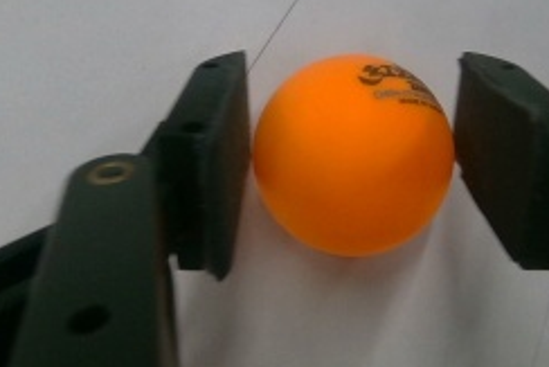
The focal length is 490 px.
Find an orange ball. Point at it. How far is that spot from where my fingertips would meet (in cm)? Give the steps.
Where the fingertips would meet: at (343, 114), depth ≈ 10.8 cm
Orange ball: at (352, 149), depth ≈ 8.2 cm
Forward = object depth - fingertip depth = 8.2 - 10.8 = -2.6 cm
Right of the fingertips ≈ 0.0 cm
Down from the fingertips ≈ 0.7 cm
Straight-line distance = √(forward² + right² + down²) = √((-2.6)² + 0.0² + 0.7²) = 2.7 cm
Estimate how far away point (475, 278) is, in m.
0.116
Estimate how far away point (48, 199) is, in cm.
10.6
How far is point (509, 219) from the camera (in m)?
0.083
